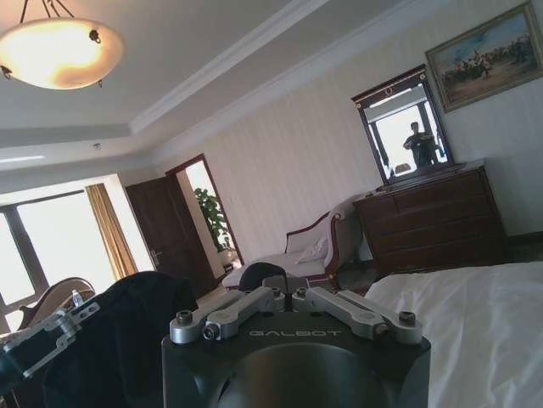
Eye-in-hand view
Depth to the point at [228, 110], please. Measure in feet. Number only.
=> 13.8
Depth estimate for the point at [316, 51], please. Measure in feet. Number only.
=> 11.1
Next: the point at [344, 63] or the point at [472, 218], which is closer to the camera?
=> point at [472, 218]
From where this photo was taken, how far away is the point at [280, 124]? Measure in feet. Number only.
=> 12.8
What depth does the camera see the point at [534, 229] at? Measure in feet. Number only.
=> 9.4
distance camera the point at [501, 306]
Measure in feet. Number only.
=> 3.9
distance from the point at [472, 218] to the point at [280, 124]? Measure in feet. Number only.
=> 7.3
